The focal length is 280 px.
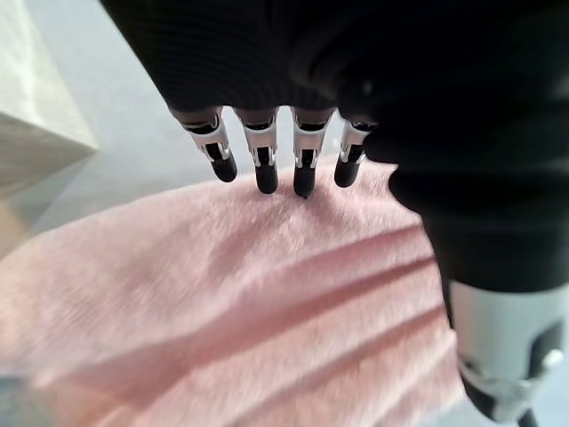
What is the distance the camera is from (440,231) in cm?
6.7

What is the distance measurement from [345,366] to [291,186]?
0.145 metres

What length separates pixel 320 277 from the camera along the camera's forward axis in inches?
8.33

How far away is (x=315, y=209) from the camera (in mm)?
208

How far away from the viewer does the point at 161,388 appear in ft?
0.678

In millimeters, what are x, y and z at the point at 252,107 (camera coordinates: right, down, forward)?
(-12, -39, 89)

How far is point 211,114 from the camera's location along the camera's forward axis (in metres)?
0.101

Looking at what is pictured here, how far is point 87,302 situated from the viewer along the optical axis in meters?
0.193

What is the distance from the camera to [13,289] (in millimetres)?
193

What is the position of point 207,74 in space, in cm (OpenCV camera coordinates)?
(-2.2, -4.1, 7.3)

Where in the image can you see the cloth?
(268,294)

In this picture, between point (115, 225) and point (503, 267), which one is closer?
point (503, 267)

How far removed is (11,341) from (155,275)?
105 mm

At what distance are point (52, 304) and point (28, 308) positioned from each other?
0.051 ft

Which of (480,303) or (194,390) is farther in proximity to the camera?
(194,390)

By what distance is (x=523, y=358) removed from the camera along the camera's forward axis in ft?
0.255

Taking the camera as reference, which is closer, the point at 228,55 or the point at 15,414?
the point at 228,55
